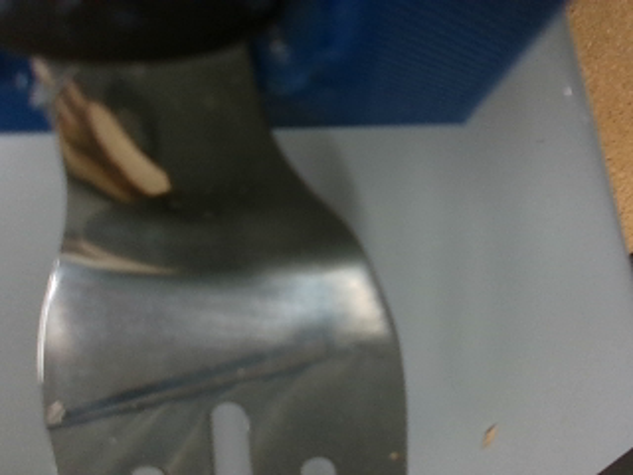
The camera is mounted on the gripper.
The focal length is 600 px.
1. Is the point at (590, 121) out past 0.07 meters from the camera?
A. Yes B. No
A. Yes
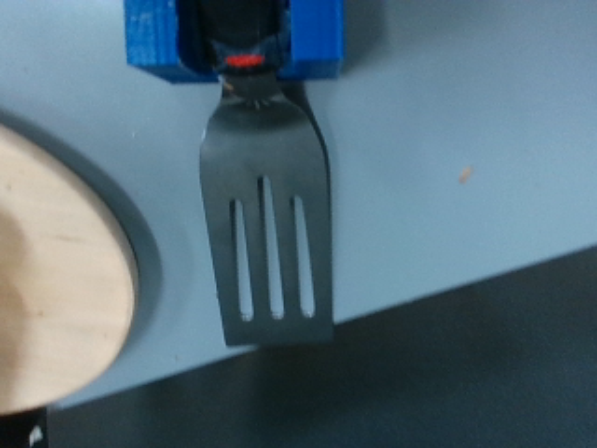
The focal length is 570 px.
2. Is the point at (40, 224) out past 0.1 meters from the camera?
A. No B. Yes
B. Yes
